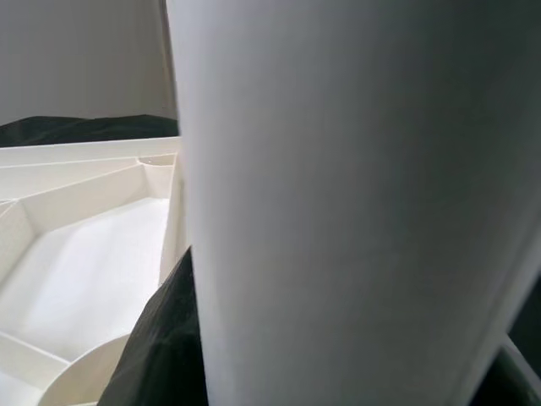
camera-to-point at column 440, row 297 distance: 5.9 centimetres
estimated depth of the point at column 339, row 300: 6.0 centimetres
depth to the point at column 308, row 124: 5.0 centimetres
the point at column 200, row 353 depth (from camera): 6.7 centimetres
